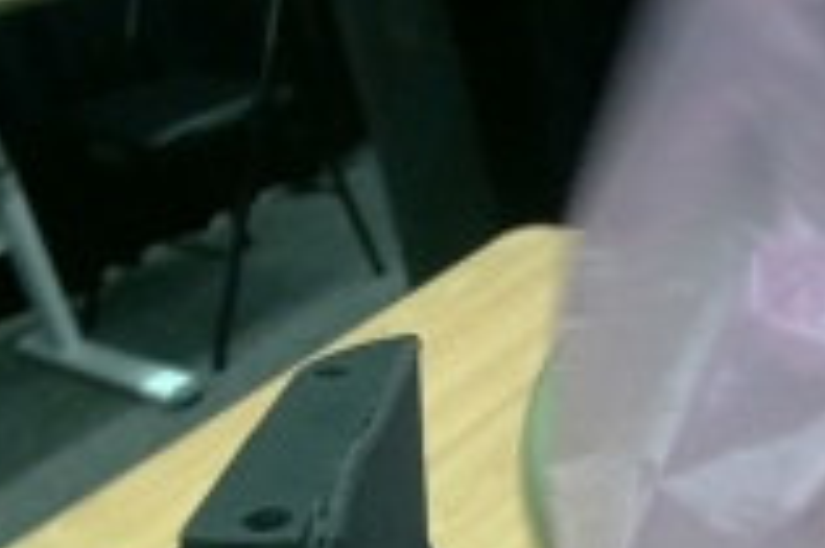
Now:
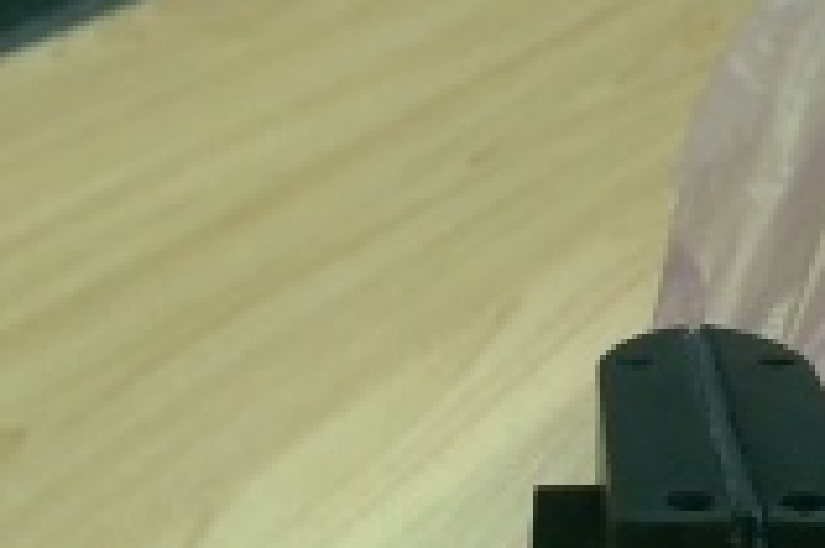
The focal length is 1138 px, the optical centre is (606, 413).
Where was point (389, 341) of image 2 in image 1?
out of view
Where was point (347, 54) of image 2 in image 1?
hidden
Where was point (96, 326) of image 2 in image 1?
out of view
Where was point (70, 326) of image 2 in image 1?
out of view
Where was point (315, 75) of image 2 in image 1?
out of view
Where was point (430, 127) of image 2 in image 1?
out of view
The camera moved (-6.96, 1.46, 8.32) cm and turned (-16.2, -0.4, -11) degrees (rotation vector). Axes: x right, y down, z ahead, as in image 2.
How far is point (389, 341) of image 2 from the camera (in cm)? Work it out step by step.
Same point in image 1: out of view, so can't triangulate
Depth ≈ 34.2 cm
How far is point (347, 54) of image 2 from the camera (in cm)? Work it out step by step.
Same point in image 1: hidden, so can't triangulate
Depth ≈ 44.9 cm
